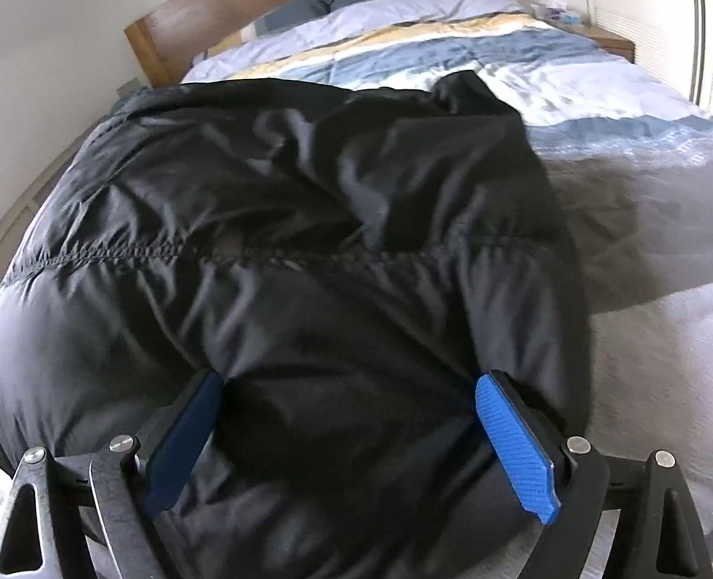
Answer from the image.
Prompt: What's the camera's distance to point 603,394?
Response: That's 0.156 metres.

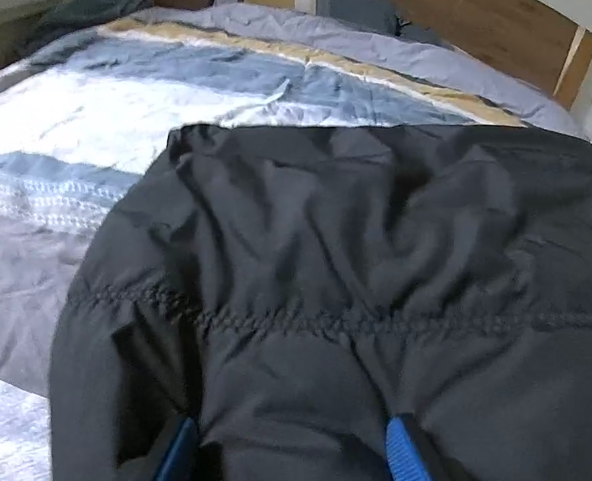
Prompt: What's the camera's distance to the striped duvet seen at 46,147?
Response: That's 0.407 metres.

